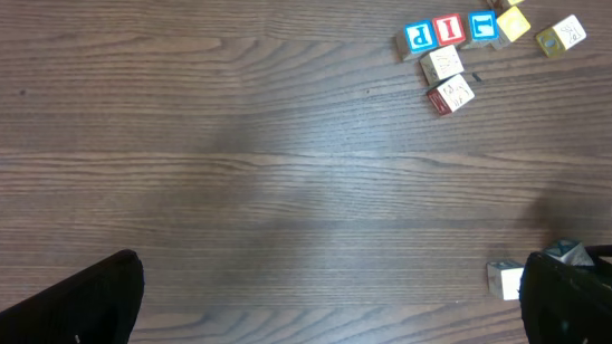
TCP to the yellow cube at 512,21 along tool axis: 335 mm
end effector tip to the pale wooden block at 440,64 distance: 327 mm
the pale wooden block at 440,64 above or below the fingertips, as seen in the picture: above
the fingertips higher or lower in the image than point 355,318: higher
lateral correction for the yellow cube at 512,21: right
